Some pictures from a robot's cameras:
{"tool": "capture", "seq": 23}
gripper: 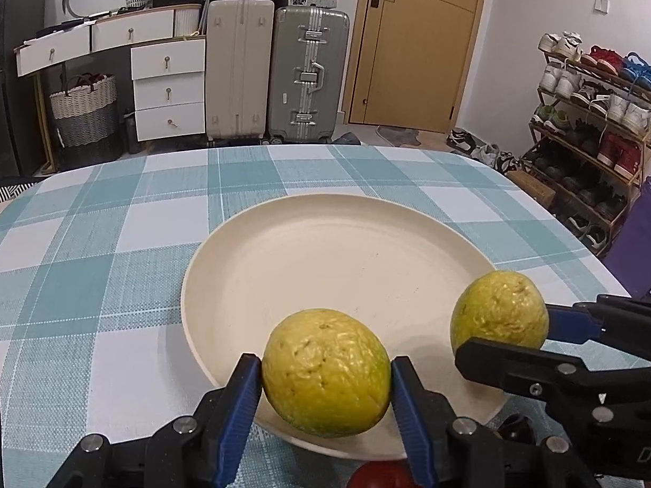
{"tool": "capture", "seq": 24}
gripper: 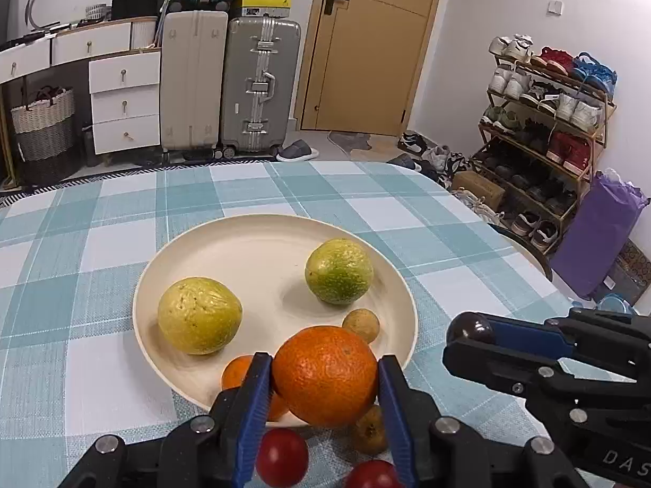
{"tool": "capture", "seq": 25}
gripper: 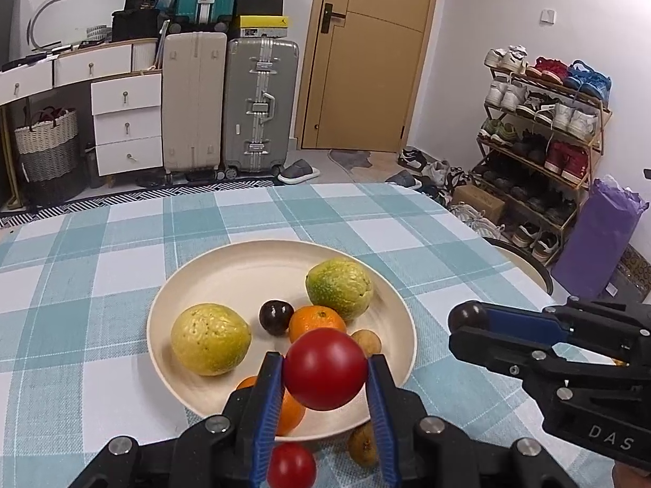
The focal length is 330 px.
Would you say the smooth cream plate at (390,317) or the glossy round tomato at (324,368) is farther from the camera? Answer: the smooth cream plate
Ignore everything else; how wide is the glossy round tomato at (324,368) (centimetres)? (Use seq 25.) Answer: ~3.1 centimetres
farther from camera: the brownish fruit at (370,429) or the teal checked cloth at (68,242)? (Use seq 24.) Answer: the teal checked cloth
